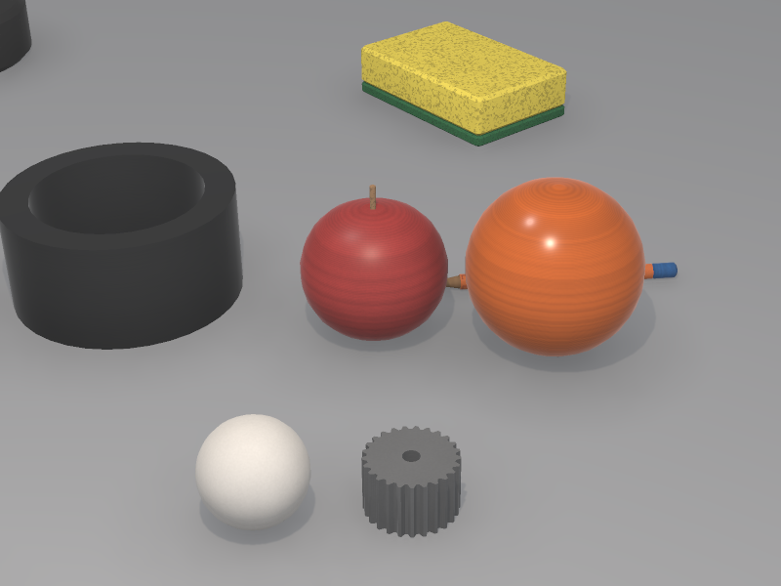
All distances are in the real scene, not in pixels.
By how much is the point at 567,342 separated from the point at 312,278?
0.106 meters

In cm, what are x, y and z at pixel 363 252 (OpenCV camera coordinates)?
(-1.1, -1.6, 53.7)

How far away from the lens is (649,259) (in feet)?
2.062

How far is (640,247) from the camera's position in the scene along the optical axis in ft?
1.760

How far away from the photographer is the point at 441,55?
0.775 m

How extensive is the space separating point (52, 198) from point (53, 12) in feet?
1.188

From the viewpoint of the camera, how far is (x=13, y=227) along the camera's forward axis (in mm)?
561

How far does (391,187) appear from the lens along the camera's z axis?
69.5 centimetres

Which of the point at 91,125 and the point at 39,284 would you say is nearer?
the point at 39,284

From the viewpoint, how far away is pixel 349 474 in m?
0.496

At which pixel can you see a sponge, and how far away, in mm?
[464, 82], 740 mm

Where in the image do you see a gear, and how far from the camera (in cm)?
(411, 481), 45.8 cm

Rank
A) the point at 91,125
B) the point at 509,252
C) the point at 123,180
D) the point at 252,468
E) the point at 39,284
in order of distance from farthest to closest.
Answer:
the point at 91,125, the point at 123,180, the point at 39,284, the point at 509,252, the point at 252,468

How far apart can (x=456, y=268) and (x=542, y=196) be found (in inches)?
4.10

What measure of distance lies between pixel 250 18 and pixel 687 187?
0.358 metres

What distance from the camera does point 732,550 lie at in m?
0.459

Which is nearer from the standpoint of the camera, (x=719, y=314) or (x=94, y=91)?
(x=719, y=314)

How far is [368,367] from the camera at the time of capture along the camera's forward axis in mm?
555

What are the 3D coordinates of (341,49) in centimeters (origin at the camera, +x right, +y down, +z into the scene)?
(-3.2, -15.6, 86.2)
